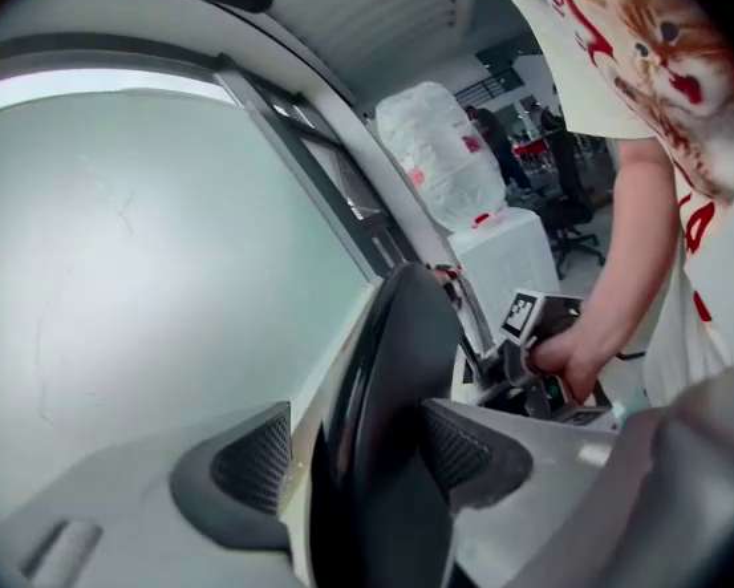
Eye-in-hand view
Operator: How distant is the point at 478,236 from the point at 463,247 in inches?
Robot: 2 inches.
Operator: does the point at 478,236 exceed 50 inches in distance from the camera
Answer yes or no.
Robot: No.
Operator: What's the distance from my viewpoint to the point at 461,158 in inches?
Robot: 18 inches.
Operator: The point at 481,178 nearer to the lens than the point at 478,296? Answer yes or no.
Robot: Yes.
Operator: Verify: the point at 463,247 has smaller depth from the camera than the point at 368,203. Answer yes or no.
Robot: Yes.
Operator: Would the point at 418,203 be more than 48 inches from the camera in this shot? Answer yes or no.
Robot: Yes.
